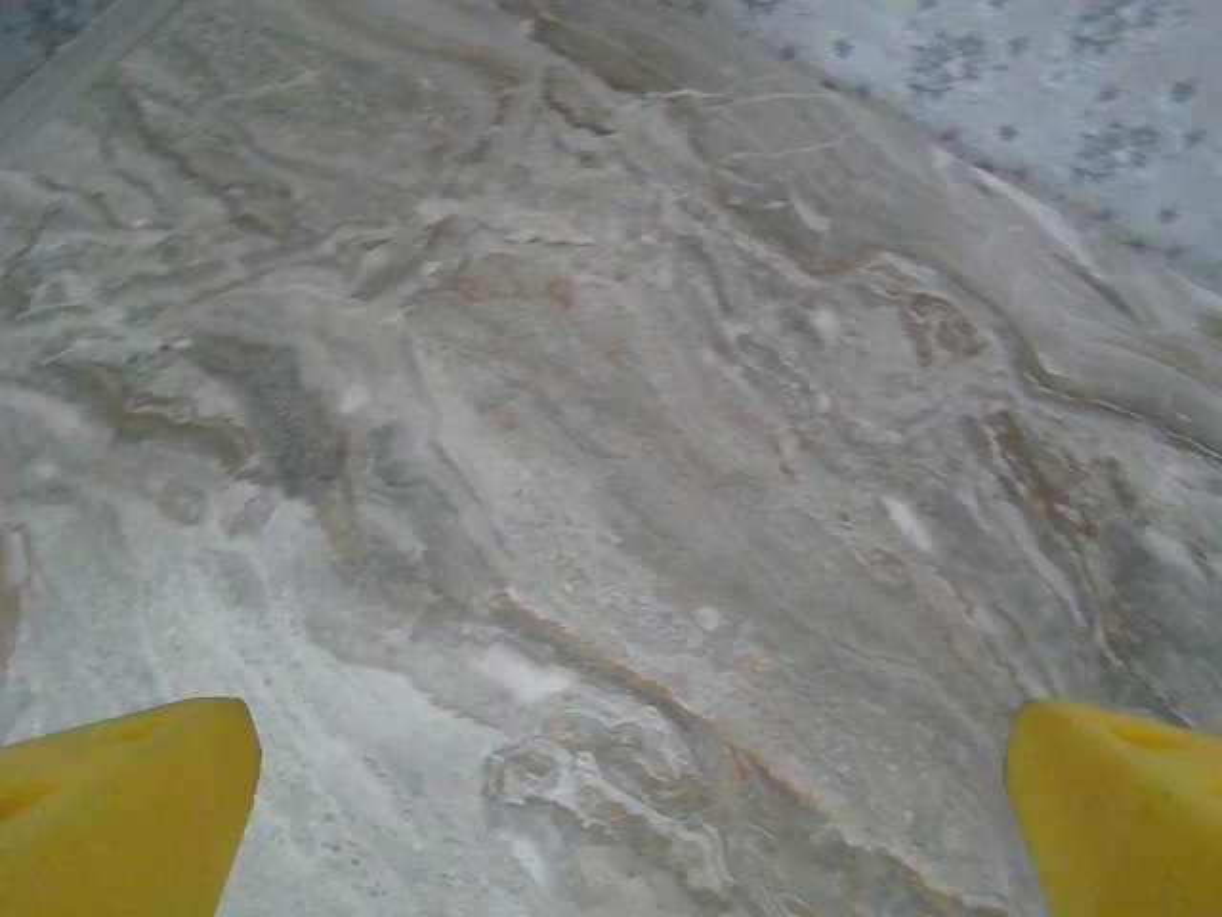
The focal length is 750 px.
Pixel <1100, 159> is 2.7 cm above the countertop.
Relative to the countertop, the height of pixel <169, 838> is 21.3 cm.
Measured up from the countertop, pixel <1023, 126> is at 2.4 cm.
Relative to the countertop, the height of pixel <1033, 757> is 22.7 cm.
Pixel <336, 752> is 0.0 cm above the countertop.
